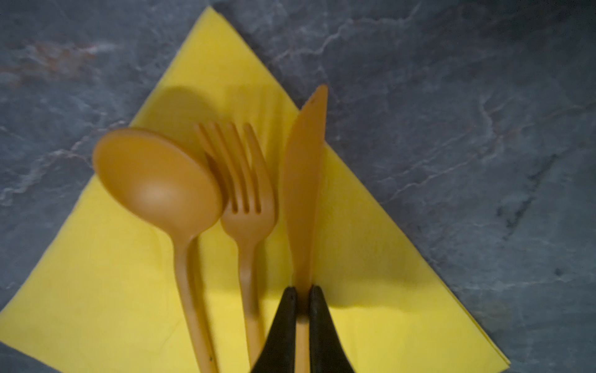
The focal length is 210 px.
distance camera to pixel (513,324) = 10.2 cm.
the yellow paper napkin at (96,274) z-depth = 10.2 cm.
depth at pixel (311,217) = 8.1 cm.
pixel (532,100) depth (from camera) = 7.1 cm.
point-to-point distance pixel (532,100)–the yellow paper napkin at (96,274) = 19.3 cm.
depth gap pixel (53,313) vs pixel (480,85) = 4.2 cm.
camera depth of pixel (170,283) = 10.1 cm.
